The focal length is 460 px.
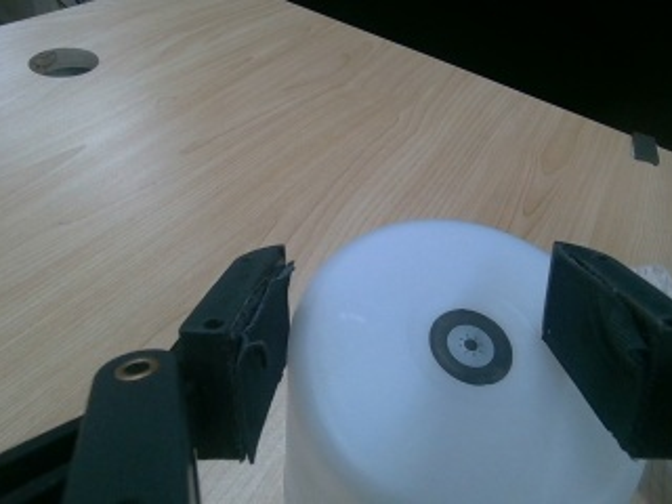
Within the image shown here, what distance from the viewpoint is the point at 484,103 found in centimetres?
41.4

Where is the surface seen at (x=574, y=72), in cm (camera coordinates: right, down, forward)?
(28.8, -21.7, 52.7)

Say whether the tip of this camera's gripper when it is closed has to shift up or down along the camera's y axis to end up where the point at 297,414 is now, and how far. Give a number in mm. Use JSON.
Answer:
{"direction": "down", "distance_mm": 22}

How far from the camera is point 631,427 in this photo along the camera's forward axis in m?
0.066

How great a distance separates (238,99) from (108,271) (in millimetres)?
186

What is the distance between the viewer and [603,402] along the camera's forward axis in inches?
2.84

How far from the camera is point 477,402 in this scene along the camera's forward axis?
0.079 metres

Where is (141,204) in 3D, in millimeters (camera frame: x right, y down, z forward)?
(-118, -29, 288)

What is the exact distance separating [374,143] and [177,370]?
12.18 inches

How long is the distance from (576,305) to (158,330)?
203 millimetres

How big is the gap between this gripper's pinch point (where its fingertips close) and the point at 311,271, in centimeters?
15.6

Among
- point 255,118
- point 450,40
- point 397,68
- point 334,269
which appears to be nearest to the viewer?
point 334,269

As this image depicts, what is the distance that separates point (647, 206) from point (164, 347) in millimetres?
352

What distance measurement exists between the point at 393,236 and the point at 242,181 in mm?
225

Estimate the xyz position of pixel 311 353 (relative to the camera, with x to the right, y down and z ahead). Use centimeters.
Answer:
(-0.4, 1.9, 8.4)

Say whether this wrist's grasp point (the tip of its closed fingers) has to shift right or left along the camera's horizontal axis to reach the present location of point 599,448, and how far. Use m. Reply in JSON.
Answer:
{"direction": "right", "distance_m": 0.027}

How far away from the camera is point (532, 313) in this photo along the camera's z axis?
93 mm

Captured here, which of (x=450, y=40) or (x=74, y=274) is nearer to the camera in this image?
(x=74, y=274)

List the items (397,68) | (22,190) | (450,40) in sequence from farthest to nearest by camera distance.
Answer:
1. (450,40)
2. (397,68)
3. (22,190)

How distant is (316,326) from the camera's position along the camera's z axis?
0.088 meters

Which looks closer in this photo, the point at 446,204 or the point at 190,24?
the point at 446,204

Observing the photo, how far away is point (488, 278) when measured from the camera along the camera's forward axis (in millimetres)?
98

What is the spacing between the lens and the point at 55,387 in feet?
0.689

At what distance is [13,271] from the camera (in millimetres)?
248

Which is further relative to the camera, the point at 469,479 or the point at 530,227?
the point at 530,227

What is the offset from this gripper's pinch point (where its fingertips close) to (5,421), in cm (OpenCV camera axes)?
(-15.5, 6.3, 8.7)

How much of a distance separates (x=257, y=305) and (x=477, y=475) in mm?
46
